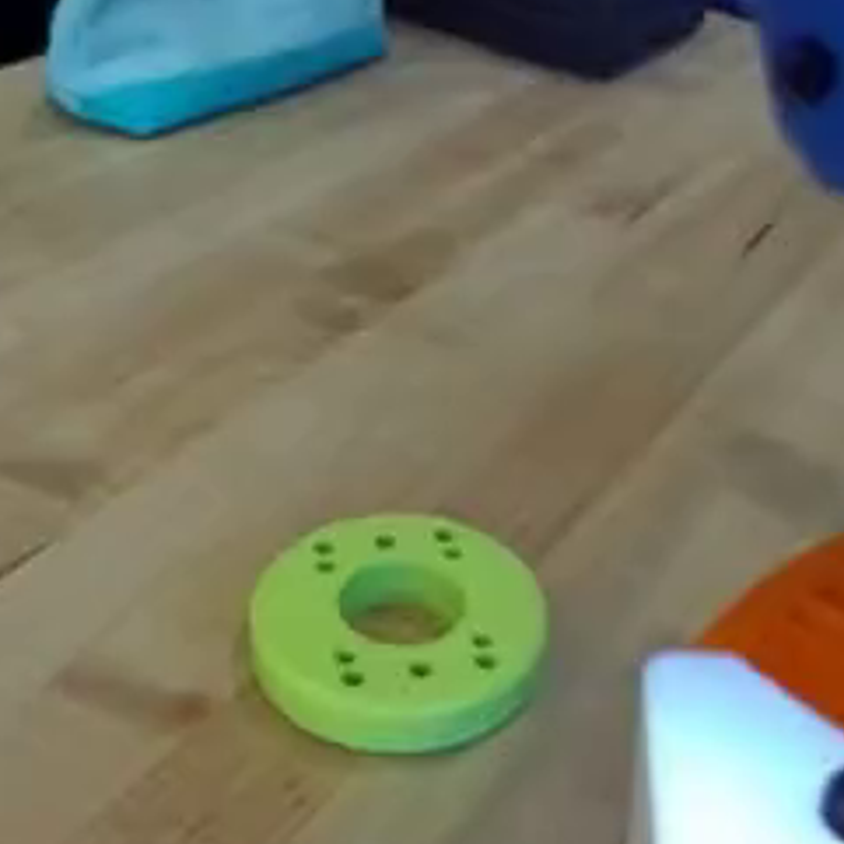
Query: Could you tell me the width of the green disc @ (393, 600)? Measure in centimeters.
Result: 8.6 centimeters
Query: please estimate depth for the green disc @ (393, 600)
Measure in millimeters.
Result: 405 millimeters
